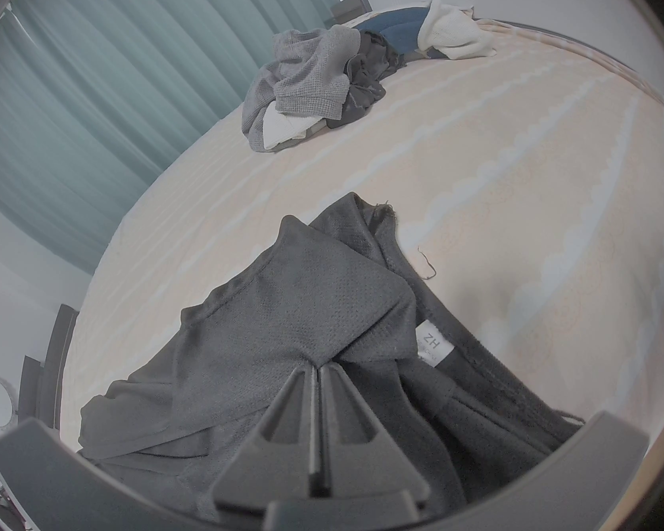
Is the spot at (250, 107) or is the spot at (380, 322) the farther one from the camera? Answer: The spot at (250, 107).
For this image, determine the depth of the spot at (273, 342). Answer in cm. No need to be exact. Answer: Its depth is about 10 cm.
If I'm looking through this camera, how far away is the spot at (386, 164), in cm? No need to be exact. Answer: Around 17 cm.
Tell me how far into the scene the spot at (167, 90) sits, measured from the camera. Answer in cm. No need to be exact. Answer: Depth: 77 cm.
Estimate how far from the lens the spot at (210, 104) is. Answer in cm. No need to be exact. Answer: 95 cm.
What's the depth of the spot at (491, 188) in this frame, in cm? No need to be exact. Answer: 12 cm from the camera.
